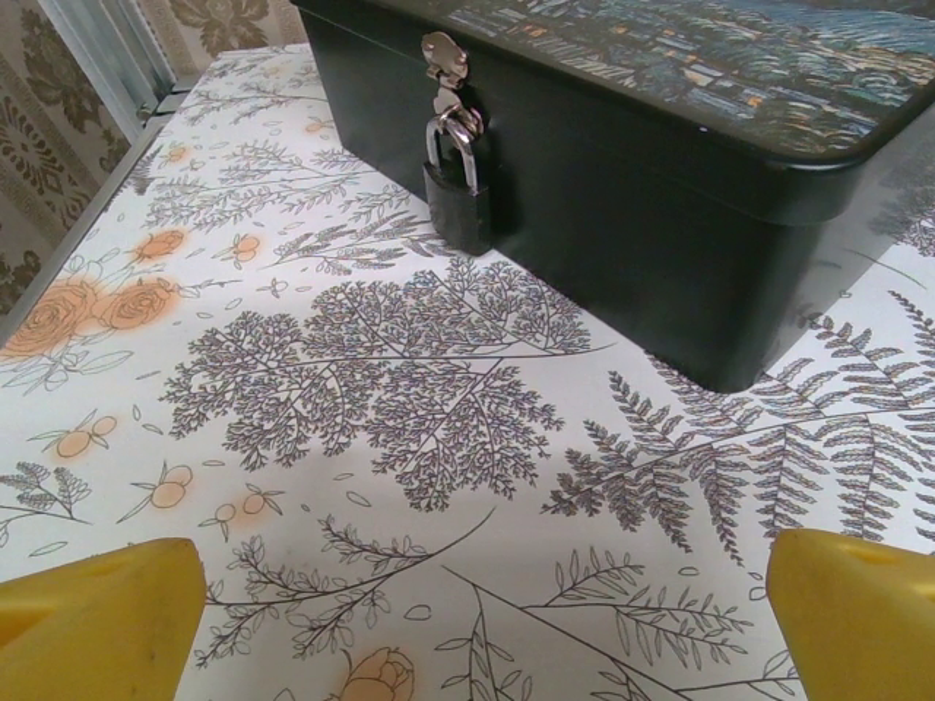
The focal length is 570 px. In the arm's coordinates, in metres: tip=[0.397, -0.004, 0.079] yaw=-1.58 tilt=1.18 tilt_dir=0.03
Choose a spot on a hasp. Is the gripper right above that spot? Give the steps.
Hasp: at (443, 62)
Where the gripper would land: (510, 656)
Gap right in the picture ≈ -0.009 m
Gap up in the picture ≈ 0.157 m
Picture right, in the arm's axes = (cos(yaw), sin(yaw)) = (cos(-1.58), sin(-1.58)) = (-0.009, -1.000)
Picture up, in the arm's axes = (-sin(yaw), cos(yaw)) = (1.000, -0.009)
Move = gap right * picture right + gap up * picture up = -0.009 * (-0.009, -1.000) + 0.157 * (1.000, -0.009) = (0.157, 0.008) m
Goal = tip + move = (0.397, -0.004) + (0.157, 0.008) = (0.554, 0.004) m
Length of the move = sqrt(0.157^2 + 0.008^2) = 0.157 m
Lined up (within 0.02 m)? 0.157 >= 0.02, so no
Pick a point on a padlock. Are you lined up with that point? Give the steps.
Padlock: at (458, 197)
Where the gripper would land: (510, 656)
Gap right in the picture ≈ -0.010 m
Gap up in the picture ≈ 0.144 m
Picture right, in the arm's axes = (cos(yaw), sin(yaw)) = (cos(-1.58), sin(-1.58)) = (-0.009, -1.000)
Picture up, in the arm's axes = (-sin(yaw), cos(yaw)) = (1.000, -0.009)
Move = gap right * picture right + gap up * picture up = -0.010 * (-0.009, -1.000) + 0.144 * (1.000, -0.009) = (0.144, 0.009) m
Goal = tip + move = (0.397, -0.004) + (0.144, 0.009) = (0.541, 0.005) m
Length of the move = sqrt(0.144^2 + 0.009^2) = 0.144 m
Lined up (within 0.02 m)? 0.144 >= 0.02, so no
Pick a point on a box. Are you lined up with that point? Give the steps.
Box: at (658, 219)
Where the gripper would land: (510, 656)
Gap right in the picture ≈ 0.048 m
Gap up in the picture ≈ 0.092 m
Picture right, in the arm's axes = (cos(yaw), sin(yaw)) = (cos(-1.58), sin(-1.58)) = (-0.009, -1.000)
Picture up, in the arm's axes = (-sin(yaw), cos(yaw)) = (1.000, -0.009)
Move = gap right * picture right + gap up * picture up = 0.048 * (-0.009, -1.000) + 0.092 * (1.000, -0.009) = (0.092, -0.049) m
Goal = tip + move = (0.397, -0.004) + (0.092, -0.049) = (0.489, -0.053) m
Length of the move = sqrt(0.092^2 + (-0.049)^2) = 0.104 m
Lined up (within 0.02 m)? 0.104 >= 0.02, so no
